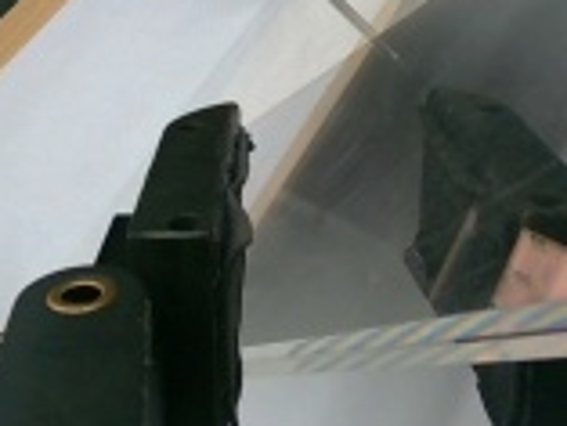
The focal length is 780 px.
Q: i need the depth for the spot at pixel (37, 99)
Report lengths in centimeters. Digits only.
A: 41
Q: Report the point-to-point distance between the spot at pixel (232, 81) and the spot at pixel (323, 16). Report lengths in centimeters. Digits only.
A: 5
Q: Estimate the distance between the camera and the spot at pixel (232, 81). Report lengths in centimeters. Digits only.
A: 34
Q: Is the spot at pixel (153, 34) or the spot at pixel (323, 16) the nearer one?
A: spot at pixel (323, 16)
